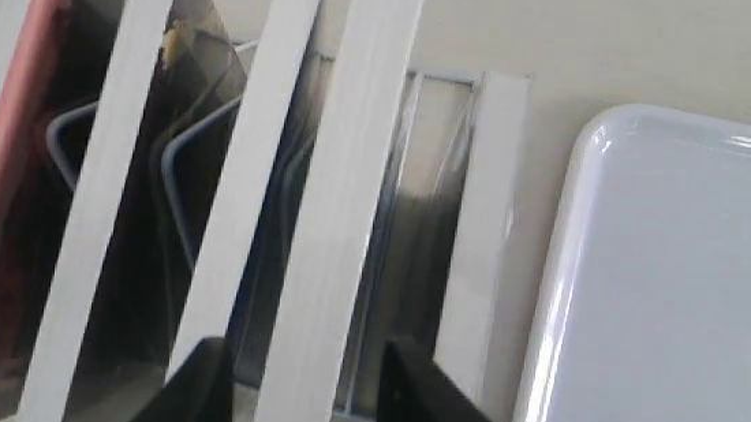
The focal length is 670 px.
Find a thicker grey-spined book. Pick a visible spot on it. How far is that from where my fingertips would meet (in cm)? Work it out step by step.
Where the fingertips would meet: at (308, 386), depth: about 12.0 cm
Thicker grey-spined book: at (348, 180), depth: about 16.4 cm
Forward = object depth - fingertip depth = 16.4 - 12.0 = 4.4 cm
Right of the fingertips: about 1.0 cm
Down from the fingertips: about -3.8 cm
Distance = sqrt(forward^2 + right^2 + down^2) = sqrt(4.4^2 + 1.0^2 + (-3.8)^2) = 5.9 cm
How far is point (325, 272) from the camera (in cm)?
16.1
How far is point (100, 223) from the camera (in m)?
0.187
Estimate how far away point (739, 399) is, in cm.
33.5
